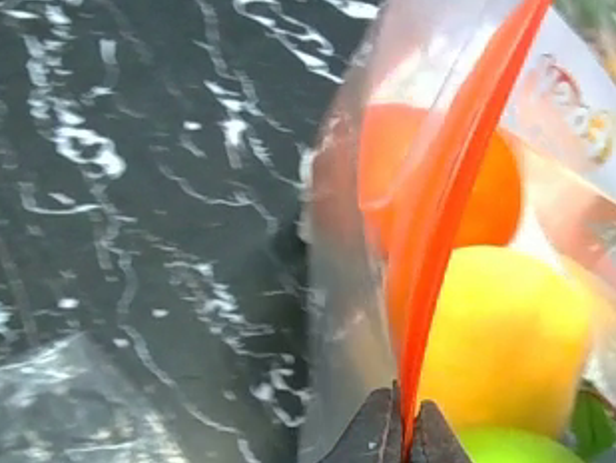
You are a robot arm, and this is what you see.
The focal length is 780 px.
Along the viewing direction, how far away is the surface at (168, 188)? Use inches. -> 19.2 inches.
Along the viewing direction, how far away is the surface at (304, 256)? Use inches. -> 19.0 inches.
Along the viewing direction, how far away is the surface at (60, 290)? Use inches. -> 17.7 inches.
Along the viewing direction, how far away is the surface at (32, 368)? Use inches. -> 16.8 inches.
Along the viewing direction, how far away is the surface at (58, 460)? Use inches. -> 16.1 inches.
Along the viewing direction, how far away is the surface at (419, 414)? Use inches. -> 5.1 inches.
